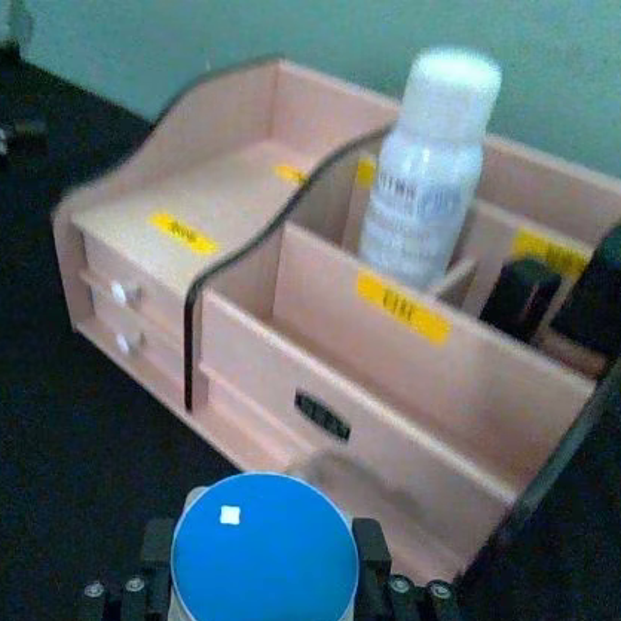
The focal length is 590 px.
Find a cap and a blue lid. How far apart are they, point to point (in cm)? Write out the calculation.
Cap: pixel (452, 89), depth: about 22.2 cm
Blue lid: pixel (277, 595), depth: about 14.1 cm
Difference in the image plane: about 17.5 cm
Depth difference = 22.2 - 14.1 = 8.1 cm
Distance = sqrt(difference in the image plane^2 + depth difference^2) = sqrt(17.5^2 + 8.1^2) = 19.3 cm
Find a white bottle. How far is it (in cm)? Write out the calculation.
Pixel: (433, 155)
Edge pixels: (382, 147), (477, 181)
Apparent size = sqrt((477 - 382)^2 + (181 - 147)^2) = 101 px
True size: about 4.2 cm
Depth = focal length * true size / apparent size = 590 * 4.2 / 101 = 24.5 cm
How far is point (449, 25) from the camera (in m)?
0.39
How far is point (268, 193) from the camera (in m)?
0.37
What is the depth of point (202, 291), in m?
0.28
